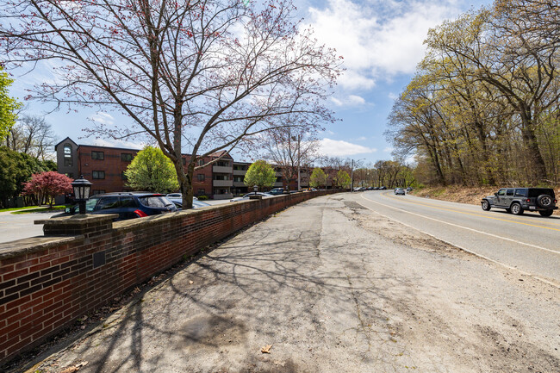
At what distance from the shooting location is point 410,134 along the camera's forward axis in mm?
38531

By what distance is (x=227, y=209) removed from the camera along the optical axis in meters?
8.48

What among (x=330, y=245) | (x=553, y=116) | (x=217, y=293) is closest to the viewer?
(x=217, y=293)

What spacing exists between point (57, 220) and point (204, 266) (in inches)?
111

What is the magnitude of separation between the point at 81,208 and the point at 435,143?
4439cm

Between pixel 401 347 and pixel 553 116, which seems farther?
pixel 553 116

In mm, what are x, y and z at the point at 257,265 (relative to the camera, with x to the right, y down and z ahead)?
(-496, 1723, 5219)

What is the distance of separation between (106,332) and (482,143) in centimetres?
3538

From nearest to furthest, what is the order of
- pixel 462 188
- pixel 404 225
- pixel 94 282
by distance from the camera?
pixel 94 282 → pixel 404 225 → pixel 462 188

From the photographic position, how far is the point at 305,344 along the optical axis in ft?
8.43

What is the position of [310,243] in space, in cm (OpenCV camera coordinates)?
(92, 172, 725)

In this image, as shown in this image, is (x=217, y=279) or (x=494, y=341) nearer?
(x=494, y=341)

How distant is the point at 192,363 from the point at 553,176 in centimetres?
2854

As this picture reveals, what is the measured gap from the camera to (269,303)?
11.5 feet

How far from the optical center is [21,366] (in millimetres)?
2297

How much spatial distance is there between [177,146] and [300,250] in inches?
205

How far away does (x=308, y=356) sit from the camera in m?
2.38

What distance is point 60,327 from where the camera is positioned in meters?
2.81

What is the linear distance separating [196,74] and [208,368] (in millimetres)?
7952

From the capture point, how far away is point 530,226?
963 cm

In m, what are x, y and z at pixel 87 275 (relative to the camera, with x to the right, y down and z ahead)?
(-2.54, 1.17, 3.16)

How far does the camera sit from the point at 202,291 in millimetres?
3982

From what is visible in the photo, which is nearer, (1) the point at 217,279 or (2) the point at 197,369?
(2) the point at 197,369
